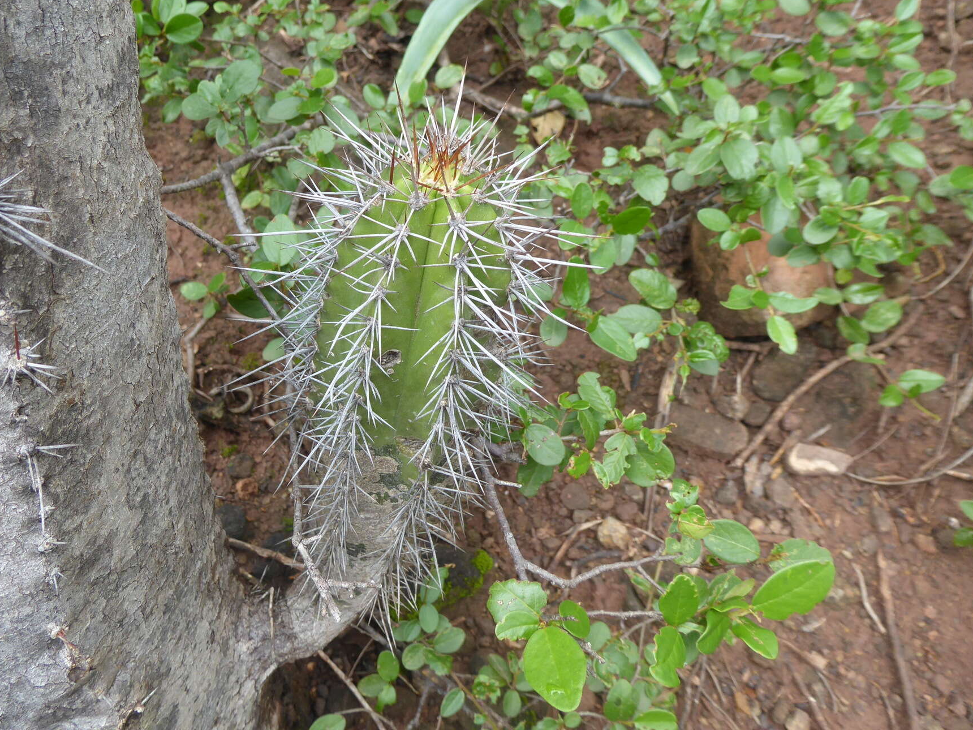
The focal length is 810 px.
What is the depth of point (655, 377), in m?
0.455
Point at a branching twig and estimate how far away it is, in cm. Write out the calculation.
Pixel: (808, 386)
Opposite edges: (732, 460), (917, 312)
Size in the image = √((917 - 732)² + (460 - 312)²) = 237 px
True size ≈ 13.1 cm
Distance = focal length × true size / size in the image = 810 × 13.1 / 237 = 44.8 cm
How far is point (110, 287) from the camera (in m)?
0.234
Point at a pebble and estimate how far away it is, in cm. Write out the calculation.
Pixel: (706, 433)
Opposite edges: (671, 419), (746, 443)
Size in the image = √((746 - 671)² + (443 - 419)²) = 79 px
True size ≈ 4.3 cm
Distance = focal length × true size / size in the image = 810 × 4.3 / 79 = 44.1 cm
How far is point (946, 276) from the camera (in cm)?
44.6
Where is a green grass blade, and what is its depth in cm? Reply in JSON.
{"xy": [587, 9], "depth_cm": 48.2}
